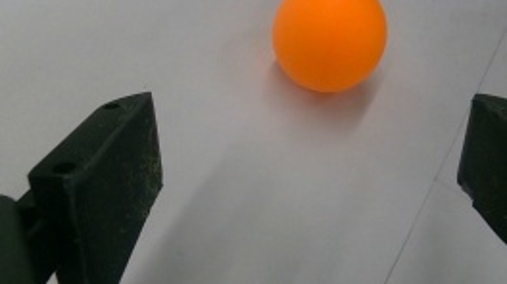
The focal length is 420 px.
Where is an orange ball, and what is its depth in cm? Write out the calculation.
Pixel: (331, 29)
Endpoints: (273, 33), (386, 33)
Size in the image = 386 - 273 = 113 px
Physical size ≈ 3.8 cm
Depth = focal length · physical size / size in the image = 420 · 3.8 / 113 = 14.1 cm
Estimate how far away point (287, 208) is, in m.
0.137
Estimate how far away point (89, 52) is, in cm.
15.1
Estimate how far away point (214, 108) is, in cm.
15.0
